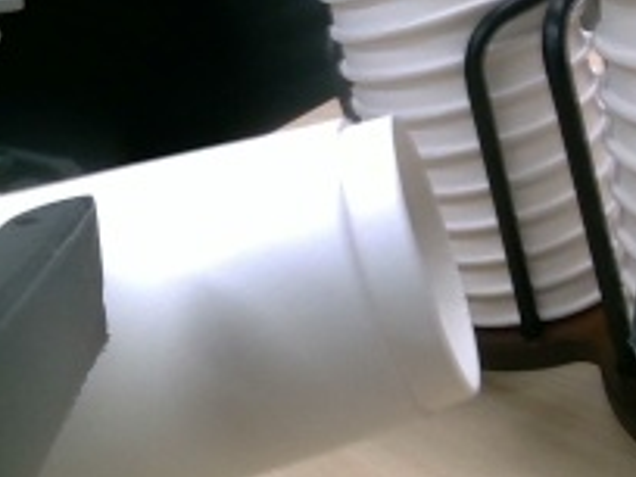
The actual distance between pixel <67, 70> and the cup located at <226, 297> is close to 1.199 m.
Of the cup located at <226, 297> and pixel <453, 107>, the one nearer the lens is the cup located at <226, 297>.
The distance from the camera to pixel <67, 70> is 1.191 m.
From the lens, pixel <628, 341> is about 0.208 m away.
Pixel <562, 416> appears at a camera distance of 0.223 m.
